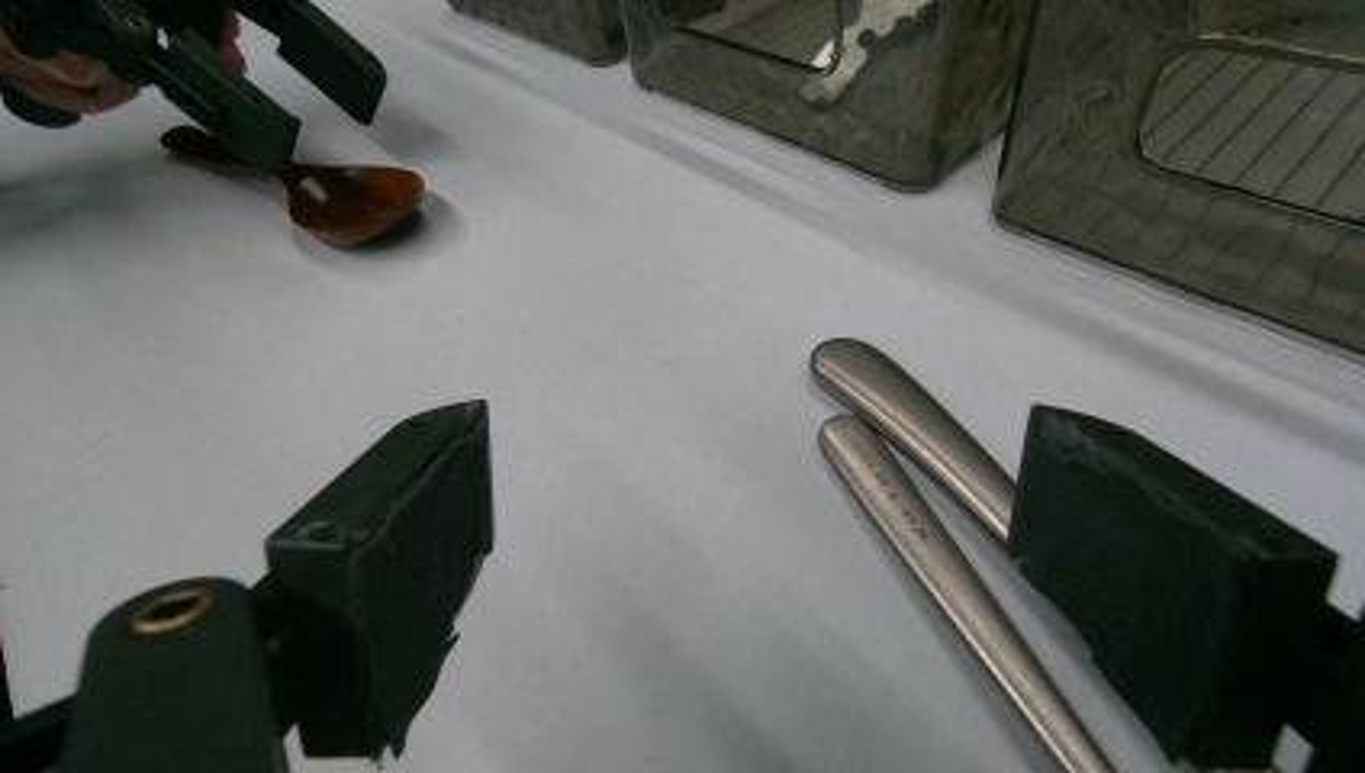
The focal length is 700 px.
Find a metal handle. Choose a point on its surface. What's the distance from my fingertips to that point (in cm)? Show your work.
Where the fingertips would meet: pixel (737, 428), depth ~ 11.2 cm
Metal handle: pixel (861, 378), depth ~ 16.9 cm
Ahead = object depth - fingertip depth = 16.9 - 11.2 = 5.7 cm
Right of the fingertips ~ 3.4 cm
Down from the fingertips ~ -0.9 cm
Distance = sqrt(ahead**2 + right**2 + down**2) = sqrt(5.7**2 + 3.4**2 + (-0.9)**2) = 6.7 cm
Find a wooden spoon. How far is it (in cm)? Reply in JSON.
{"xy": [349, 201], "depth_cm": 24.6}
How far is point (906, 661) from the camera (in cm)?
12.9
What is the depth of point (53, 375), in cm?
22.8
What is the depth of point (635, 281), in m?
0.214
